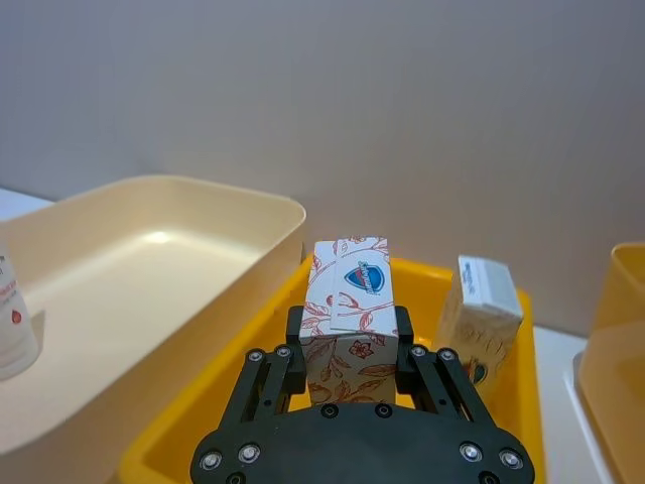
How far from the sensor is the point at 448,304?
0.286 meters

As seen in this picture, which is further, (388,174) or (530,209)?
(388,174)

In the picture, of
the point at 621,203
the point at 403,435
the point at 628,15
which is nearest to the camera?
the point at 403,435

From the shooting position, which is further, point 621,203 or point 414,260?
point 414,260

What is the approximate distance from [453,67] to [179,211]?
355 millimetres

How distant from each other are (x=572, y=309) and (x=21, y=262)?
1.738 feet

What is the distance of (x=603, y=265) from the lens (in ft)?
1.117

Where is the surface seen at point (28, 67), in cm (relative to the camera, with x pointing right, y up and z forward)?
(-39.3, 23.3, 52.3)

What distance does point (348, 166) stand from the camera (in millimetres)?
398

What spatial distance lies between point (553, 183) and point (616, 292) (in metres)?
0.107

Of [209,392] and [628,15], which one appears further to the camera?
[628,15]

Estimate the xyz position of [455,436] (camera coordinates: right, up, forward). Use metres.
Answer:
(0.036, -0.054, 0.109)

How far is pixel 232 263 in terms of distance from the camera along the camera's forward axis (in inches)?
18.16

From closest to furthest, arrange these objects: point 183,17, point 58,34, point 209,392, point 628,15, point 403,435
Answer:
point 403,435
point 209,392
point 628,15
point 183,17
point 58,34

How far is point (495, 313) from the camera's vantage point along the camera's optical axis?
0.763ft

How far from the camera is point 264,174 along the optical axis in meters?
0.444

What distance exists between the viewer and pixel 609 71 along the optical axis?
0.284 m

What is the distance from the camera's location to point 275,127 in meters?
0.413

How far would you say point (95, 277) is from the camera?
42.7 centimetres

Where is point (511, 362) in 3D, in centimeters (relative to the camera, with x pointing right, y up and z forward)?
(12.0, -7.7, 25.2)

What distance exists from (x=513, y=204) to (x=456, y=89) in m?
0.112

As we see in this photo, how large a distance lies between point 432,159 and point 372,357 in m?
0.256

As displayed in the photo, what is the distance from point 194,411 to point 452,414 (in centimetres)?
14.1
